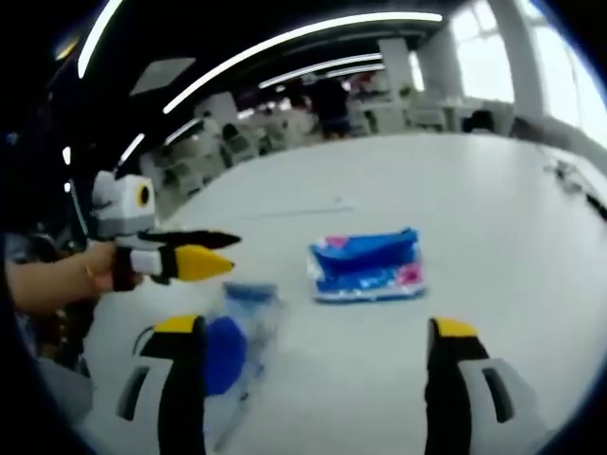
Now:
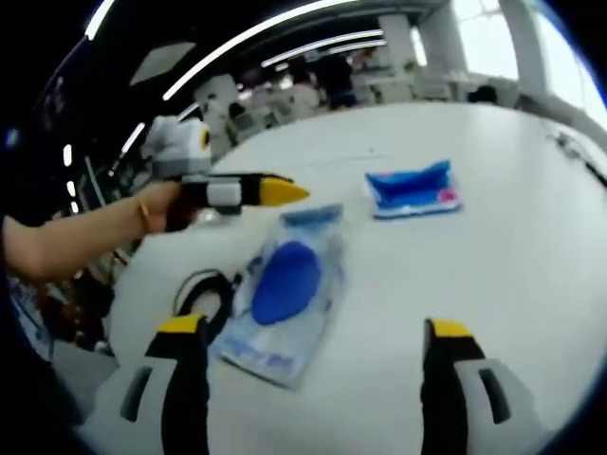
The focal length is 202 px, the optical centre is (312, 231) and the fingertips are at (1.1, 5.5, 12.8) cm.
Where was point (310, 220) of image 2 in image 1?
[246, 296]
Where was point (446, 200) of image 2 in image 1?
[406, 282]
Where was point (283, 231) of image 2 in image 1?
[223, 302]
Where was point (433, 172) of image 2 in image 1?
[395, 245]
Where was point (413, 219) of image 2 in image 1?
[363, 305]
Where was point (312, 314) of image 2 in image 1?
[230, 399]
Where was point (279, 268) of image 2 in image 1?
[213, 343]
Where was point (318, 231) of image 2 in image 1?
[251, 311]
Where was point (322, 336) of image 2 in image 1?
[241, 418]
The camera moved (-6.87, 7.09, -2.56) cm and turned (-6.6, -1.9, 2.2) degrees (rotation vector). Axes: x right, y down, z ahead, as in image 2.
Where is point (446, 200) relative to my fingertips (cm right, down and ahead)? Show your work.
In image 1: (406, 282)
Lens distortion: too large to triangulate
Depth by eye ≈ 23.0 cm
Right of the camera ≈ 18.3 cm
Down from the camera ≈ -4.2 cm
Offset = (right, down, depth) − fingertips = (18.3, -4.2, 23.0) − (1.1, 5.5, 12.8) = (17.2, -9.7, 10.2) cm
Would closing now pinch that exact spot? no
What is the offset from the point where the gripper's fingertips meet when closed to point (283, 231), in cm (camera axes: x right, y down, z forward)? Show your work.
In image 1: (223, 302)
Lens distortion: too large to triangulate
Depth by eye ≈ 28.6 cm
Right of the camera = (x − centre x) × depth / focal length = (283 − 312) × 28.6 / 202 = -4.1 cm
Down from the camera = (y − centre y) × depth / focal length = (231 − 231) × 28.6 / 202 = 0.0 cm
Offset = (right, down, depth) − fingertips = (-4.1, 0.0, 28.6) − (1.1, 5.5, 12.8) = (-5.2, -5.5, 15.8) cm
Would closing now pinch that exact spot? no
